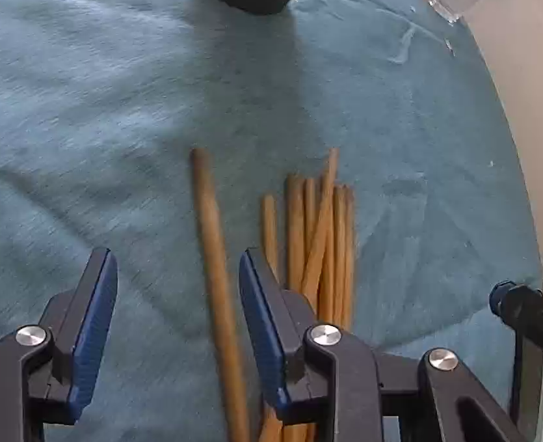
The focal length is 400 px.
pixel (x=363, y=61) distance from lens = 28.5 cm.
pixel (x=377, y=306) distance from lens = 22.2 cm.
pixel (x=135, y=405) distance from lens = 13.8 cm.
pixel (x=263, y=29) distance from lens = 23.4 cm.
